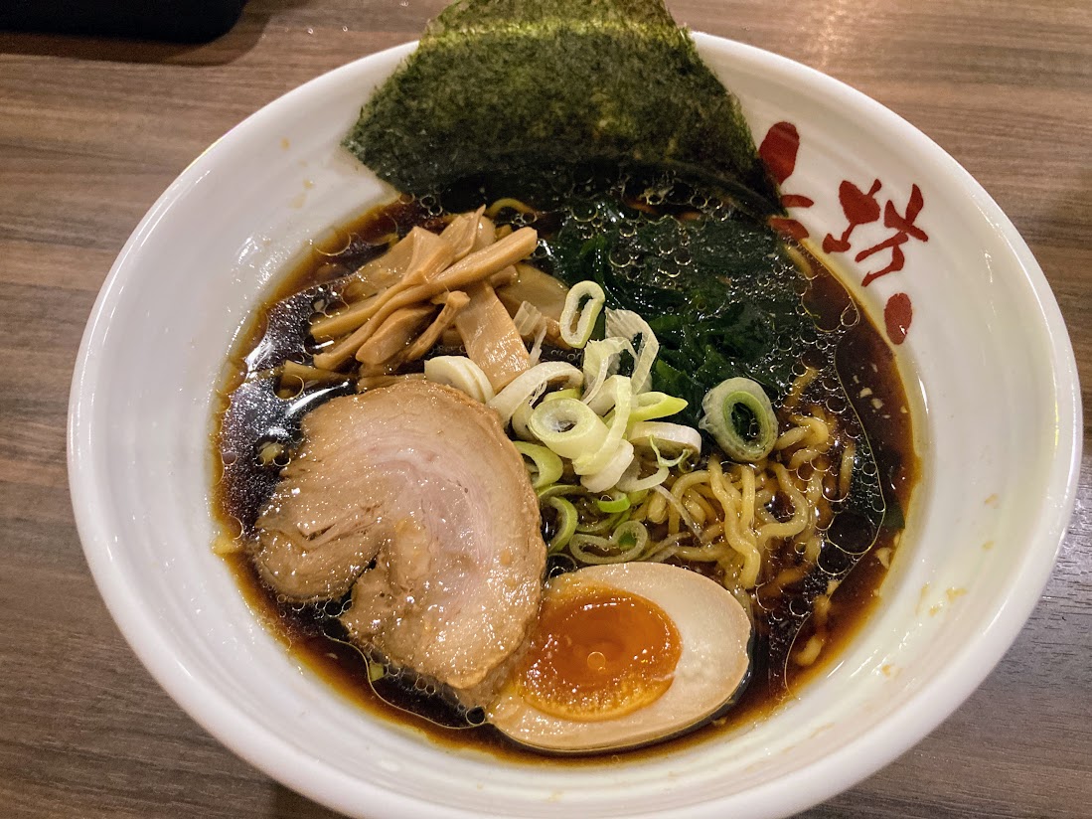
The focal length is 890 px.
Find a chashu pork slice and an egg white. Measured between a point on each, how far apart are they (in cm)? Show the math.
Chashu pork slice: pixel (411, 529), depth ≈ 18.6 cm
Egg white: pixel (693, 672), depth ≈ 17.5 cm
Difference across the image ≈ 6.3 cm
Depth difference = 18.6 - 17.5 = 1.1 cm
Distance = √(difference across the image² + depth difference²) = √(6.3² + 1.1²) = 6.4 cm
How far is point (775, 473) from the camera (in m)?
0.200
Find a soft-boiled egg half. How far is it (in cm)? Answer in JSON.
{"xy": [625, 659], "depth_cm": 17.5}
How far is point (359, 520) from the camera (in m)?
0.189
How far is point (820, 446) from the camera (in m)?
0.202
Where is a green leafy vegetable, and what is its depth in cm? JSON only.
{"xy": [692, 287], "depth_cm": 22.3}
